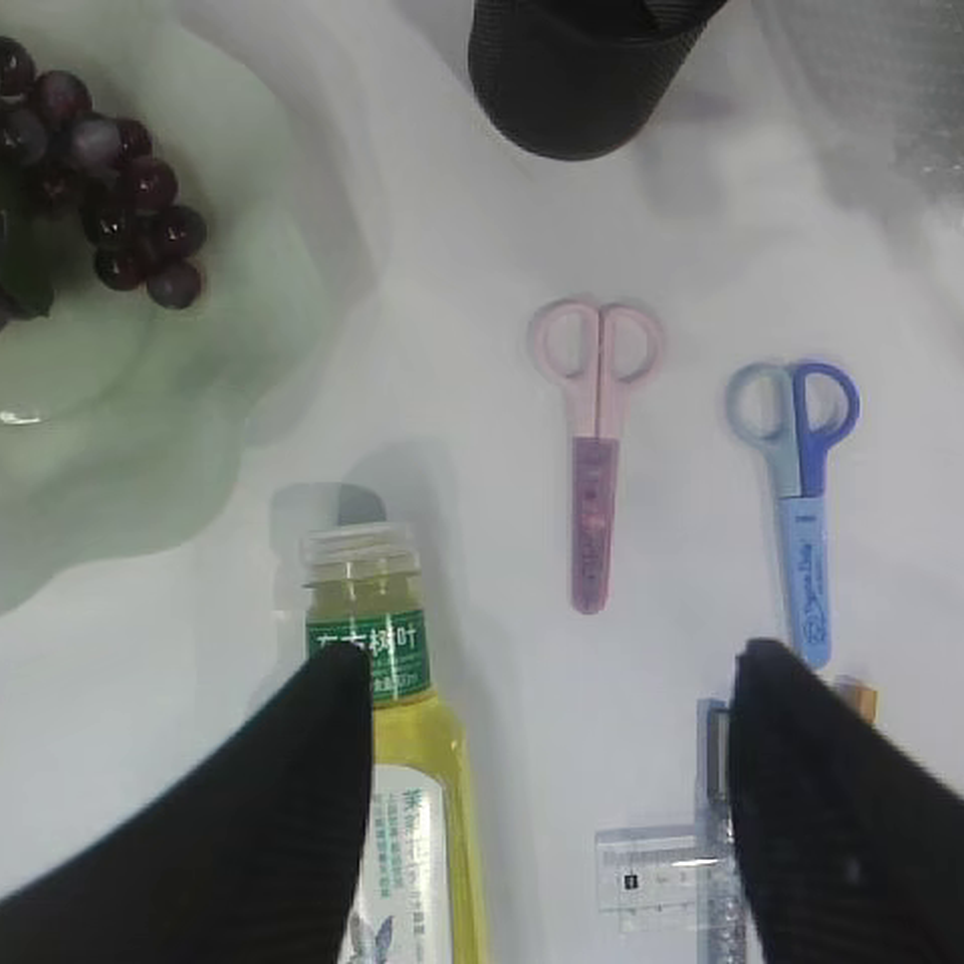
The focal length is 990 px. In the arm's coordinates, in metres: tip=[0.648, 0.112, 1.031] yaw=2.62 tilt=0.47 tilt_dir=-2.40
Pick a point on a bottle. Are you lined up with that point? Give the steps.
Bottle: at (420, 908)
Where the gripper would land: (440, 585)
Gap right in the image ≈ -0.008 m
Gap up in the image ≈ -0.097 m
Image right, in the arm's axes = (cos(yaw), sin(yaw)) = (cos(2.62), sin(2.62)) = (-0.867, 0.498)
Image up, in the arm's axes = (-sin(yaw), cos(yaw)) = (-0.498, -0.867)
Move = gap right × image right + gap up × image up = -0.008 × (-0.867, 0.498) + (-0.097) × (-0.498, -0.867) = (0.055, 0.080) m
New position = tip + move = (0.648, 0.112) + (0.055, 0.080) = (0.703, 0.192) m
Length of the move = √(0.055² + 0.080²) = 0.097 m
Lined up (within 0.02 m)? 0.097 ≥ 0.02, so no
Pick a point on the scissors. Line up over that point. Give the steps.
Scissors: at (796, 446)
Where the gripper would land: (440, 585)
Gap right in the image ≈ 0.142 m
Gap up in the image ≈ 0.056 m
Image right, in the arm's axes = (cos(yaw), sin(yaw)) = (cos(2.62), sin(2.62)) = (-0.867, 0.498)
Image up, in the arm's axes = (-sin(yaw), cos(yaw)) = (-0.498, -0.867)
Move = gap right × image right + gap up × image up = 0.142 × (-0.867, 0.498) + 0.056 × (-0.498, -0.867) = (-0.151, 0.022) m
New position = tip + move = (0.648, 0.112) + (-0.151, 0.022) = (0.497, 0.134) m
Length of the move = √((-0.151)² + 0.022²) = 0.153 m
Lined up before moving (within 0.02 m)? 0.153 ≥ 0.02, so no
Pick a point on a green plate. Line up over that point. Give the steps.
Green plate: at (77, 436)
Where the gripper would land: (440, 585)
Gap right in the image ≈ -0.133 m
Gap up in the image ≈ 0.054 m
Image right, in the arm's axes = (cos(yaw), sin(yaw)) = (cos(2.62), sin(2.62)) = (-0.867, 0.498)
Image up, in the arm's axes = (-sin(yaw), cos(yaw)) = (-0.498, -0.867)
Move = gap right × image right + gap up × image up = -0.133 × (-0.867, 0.498) + 0.054 × (-0.498, -0.867) = (0.088, -0.113) m
New position = tip + move = (0.648, 0.112) + (0.088, -0.113) = (0.736, -0.001) m
Length of the move = √(0.088² + (-0.113)²) = 0.143 m
Lined up before moving (within 0.02 m)? 0.143 ≥ 0.02, so no
